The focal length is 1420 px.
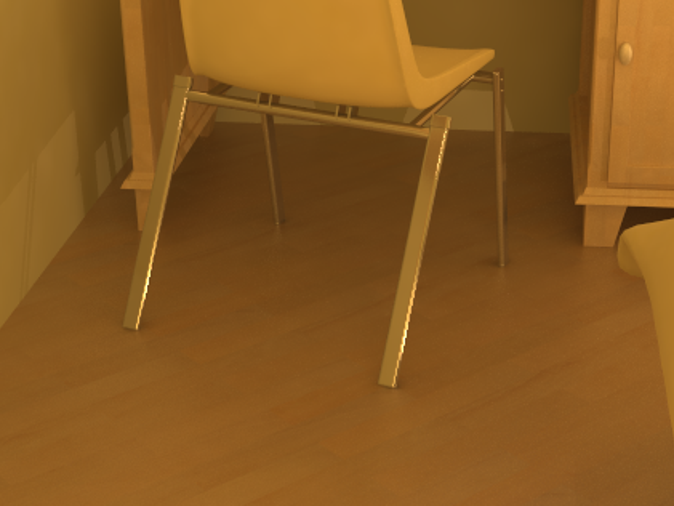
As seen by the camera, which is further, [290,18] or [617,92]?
[617,92]

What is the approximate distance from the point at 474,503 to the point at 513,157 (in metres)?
1.42

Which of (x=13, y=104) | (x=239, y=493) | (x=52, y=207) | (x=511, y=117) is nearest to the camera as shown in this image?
(x=239, y=493)

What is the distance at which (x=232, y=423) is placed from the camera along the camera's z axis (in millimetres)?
2241

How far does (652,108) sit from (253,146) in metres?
1.06

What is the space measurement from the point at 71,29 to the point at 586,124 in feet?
3.64

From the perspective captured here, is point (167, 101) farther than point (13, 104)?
Yes

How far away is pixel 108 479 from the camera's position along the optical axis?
6.92 feet

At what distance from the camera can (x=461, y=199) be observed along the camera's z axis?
3.06 meters

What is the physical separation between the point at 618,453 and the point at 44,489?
0.84 m

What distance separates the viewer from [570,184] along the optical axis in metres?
3.13

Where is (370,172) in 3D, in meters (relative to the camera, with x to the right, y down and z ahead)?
(0.08, -0.18, 3.22)

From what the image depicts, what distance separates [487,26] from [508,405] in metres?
1.35

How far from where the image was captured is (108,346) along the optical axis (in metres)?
2.49

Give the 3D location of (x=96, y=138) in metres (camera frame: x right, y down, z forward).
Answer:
(-0.50, -0.24, 3.07)

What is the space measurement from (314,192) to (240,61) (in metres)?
0.75

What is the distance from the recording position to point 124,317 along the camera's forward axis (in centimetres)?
254

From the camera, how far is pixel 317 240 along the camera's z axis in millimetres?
2875

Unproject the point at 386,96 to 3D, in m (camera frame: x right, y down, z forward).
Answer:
(0.08, -0.25, 2.32)

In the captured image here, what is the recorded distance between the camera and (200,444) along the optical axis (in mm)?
2187

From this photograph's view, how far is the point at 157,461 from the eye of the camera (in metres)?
2.15

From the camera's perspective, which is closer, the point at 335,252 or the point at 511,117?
the point at 335,252

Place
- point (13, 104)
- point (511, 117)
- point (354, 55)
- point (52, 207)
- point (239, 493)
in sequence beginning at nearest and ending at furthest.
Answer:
point (239, 493) → point (354, 55) → point (13, 104) → point (52, 207) → point (511, 117)
